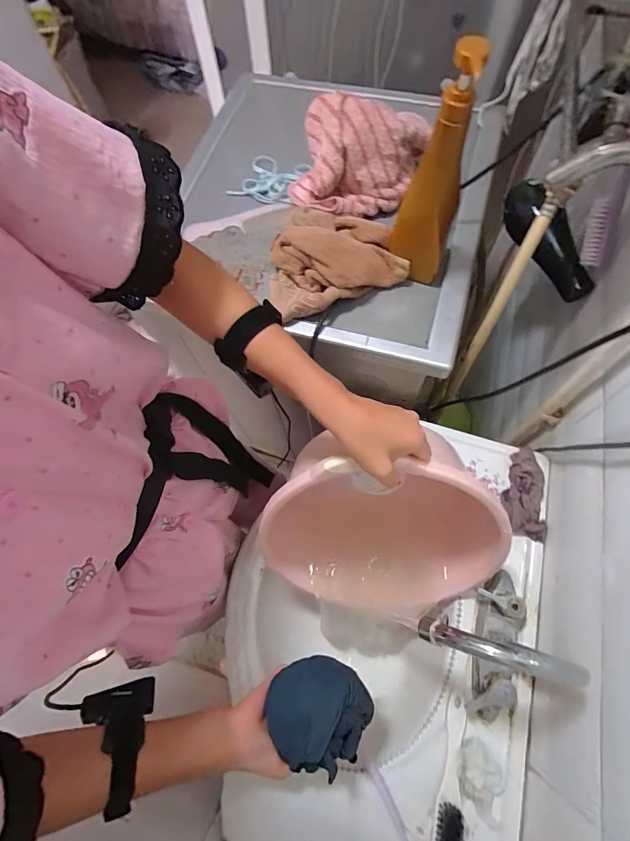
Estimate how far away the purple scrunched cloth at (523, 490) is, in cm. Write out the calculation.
Endpoints: (527, 448), (530, 539)
Real span ≈ 14.3 cm
Apparent span = √((530 − 527)² + (539 − 448)²) = 91 px
Focal length ≈ 400 px
Distance from the camera = focal length × real span / apparent span = 400 × 14.3 / 91 = 62.9 cm
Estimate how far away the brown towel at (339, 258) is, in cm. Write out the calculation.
Endpoints: (272, 264), (410, 264)
Real span ≈ 21.8 cm
Apparent span = 410 − 272 = 138 px
Distance from the camera = focal length × real span / apparent span = 400 × 21.8 / 138 = 63.2 cm
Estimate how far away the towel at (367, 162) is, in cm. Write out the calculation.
Endpoints: (304, 119), (425, 148)
Real span ≈ 20.4 cm
Apparent span = √((425 − 304)² + (148 − 119)²) = 124 px
Distance from the camera = focal length × real span / apparent span = 400 × 20.4 / 124 = 65.8 cm
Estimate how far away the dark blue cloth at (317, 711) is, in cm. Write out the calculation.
Endpoints: (328, 656), (328, 783)
Real span ≈ 14.4 cm
Apparent span = 783 − 656 = 127 px
Distance from the camera = focal length × real span / apparent span = 400 × 14.4 / 127 = 45.4 cm
